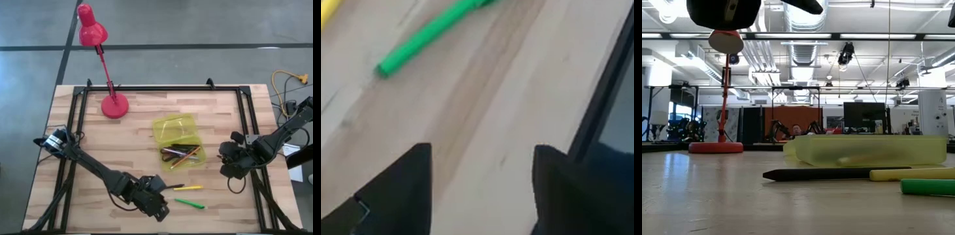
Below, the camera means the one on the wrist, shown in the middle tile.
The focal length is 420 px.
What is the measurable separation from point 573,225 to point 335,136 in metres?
0.164

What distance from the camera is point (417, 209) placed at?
0.081m

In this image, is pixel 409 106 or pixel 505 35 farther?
pixel 505 35

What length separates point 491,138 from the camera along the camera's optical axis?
0.269 metres

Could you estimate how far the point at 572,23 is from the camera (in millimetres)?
316

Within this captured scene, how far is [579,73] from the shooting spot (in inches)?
12.46

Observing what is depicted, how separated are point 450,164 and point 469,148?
0.016m

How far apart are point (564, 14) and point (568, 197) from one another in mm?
250

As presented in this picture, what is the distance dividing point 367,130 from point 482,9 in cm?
11.2

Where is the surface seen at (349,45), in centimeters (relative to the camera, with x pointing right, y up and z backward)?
(-7.1, 4.0, -22.3)

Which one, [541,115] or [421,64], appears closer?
[421,64]

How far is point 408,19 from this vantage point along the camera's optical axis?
9.55 inches

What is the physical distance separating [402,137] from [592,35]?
0.177m

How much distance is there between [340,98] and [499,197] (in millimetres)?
118

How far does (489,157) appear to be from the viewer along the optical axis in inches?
10.52

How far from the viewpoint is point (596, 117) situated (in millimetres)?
321

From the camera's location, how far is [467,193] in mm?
257

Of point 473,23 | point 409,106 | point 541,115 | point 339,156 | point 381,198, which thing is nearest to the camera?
point 381,198

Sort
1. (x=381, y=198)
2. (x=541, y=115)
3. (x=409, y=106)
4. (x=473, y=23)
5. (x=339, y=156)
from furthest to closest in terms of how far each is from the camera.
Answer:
(x=541, y=115)
(x=473, y=23)
(x=409, y=106)
(x=339, y=156)
(x=381, y=198)

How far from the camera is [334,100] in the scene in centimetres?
21.7

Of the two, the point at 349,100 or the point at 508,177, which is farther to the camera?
the point at 508,177

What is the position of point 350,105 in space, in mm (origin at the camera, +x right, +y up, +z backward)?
(-69, 7, -222)

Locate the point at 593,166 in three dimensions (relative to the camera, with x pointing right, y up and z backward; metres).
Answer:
(0.088, -0.037, -0.327)
